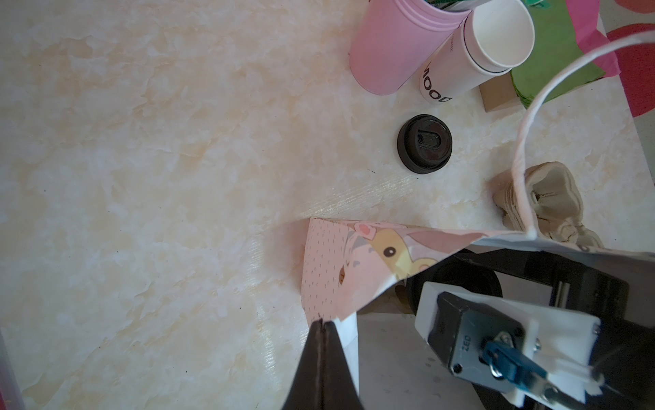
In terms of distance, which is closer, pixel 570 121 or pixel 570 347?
pixel 570 347

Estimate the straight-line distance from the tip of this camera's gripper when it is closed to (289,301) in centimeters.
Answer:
26.2

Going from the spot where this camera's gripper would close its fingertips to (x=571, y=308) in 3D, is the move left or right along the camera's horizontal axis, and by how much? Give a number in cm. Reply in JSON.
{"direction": "right", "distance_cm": 14.9}

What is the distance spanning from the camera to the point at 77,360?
286mm

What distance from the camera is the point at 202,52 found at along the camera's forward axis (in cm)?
33.4

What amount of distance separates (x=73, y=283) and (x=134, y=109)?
0.224 meters

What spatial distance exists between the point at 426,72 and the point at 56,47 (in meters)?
0.523

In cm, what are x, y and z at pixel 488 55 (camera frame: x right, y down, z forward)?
(19.8, -16.1, 27.2)

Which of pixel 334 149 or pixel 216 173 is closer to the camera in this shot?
pixel 216 173

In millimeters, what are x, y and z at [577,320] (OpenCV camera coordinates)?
(147, 65, 132)

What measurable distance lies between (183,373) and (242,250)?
0.167 metres

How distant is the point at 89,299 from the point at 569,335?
1.542ft

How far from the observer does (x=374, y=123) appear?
14.83 inches

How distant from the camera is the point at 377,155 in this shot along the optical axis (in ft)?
1.228

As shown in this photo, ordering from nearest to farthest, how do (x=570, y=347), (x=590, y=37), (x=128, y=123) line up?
1. (x=570, y=347)
2. (x=128, y=123)
3. (x=590, y=37)

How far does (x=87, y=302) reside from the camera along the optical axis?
0.292m

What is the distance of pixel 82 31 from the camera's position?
0.308 metres

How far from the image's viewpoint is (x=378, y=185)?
0.372m

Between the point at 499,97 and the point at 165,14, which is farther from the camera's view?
the point at 499,97

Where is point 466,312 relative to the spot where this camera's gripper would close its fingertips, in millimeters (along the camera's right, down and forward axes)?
(74, 2, 22)

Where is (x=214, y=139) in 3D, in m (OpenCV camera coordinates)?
(-0.156, -0.082, 0.331)

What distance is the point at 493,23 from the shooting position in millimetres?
277

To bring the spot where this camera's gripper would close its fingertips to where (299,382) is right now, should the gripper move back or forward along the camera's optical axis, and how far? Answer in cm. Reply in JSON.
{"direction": "back", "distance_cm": 3.1}

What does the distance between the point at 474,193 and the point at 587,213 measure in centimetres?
25.3

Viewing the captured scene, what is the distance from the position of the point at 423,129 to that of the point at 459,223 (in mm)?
163

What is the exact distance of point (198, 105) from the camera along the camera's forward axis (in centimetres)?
32.9

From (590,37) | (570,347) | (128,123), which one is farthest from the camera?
(590,37)
